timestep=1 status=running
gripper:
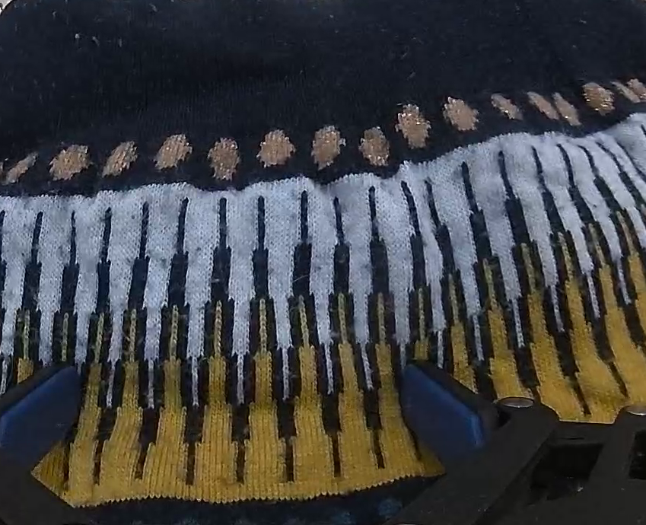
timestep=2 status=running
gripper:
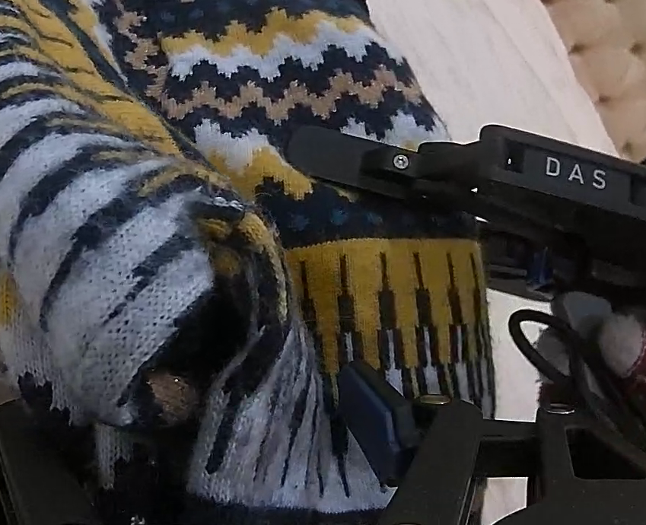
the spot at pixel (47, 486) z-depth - 2.7 in.
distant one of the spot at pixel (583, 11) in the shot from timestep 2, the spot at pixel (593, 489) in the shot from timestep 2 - The spot at pixel (583, 11) in the shot from timestep 2.
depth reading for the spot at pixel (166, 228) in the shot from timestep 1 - 4.8 in.
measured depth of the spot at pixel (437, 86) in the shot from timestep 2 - 20.0 in.
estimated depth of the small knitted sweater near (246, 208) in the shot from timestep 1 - 5.0 in.
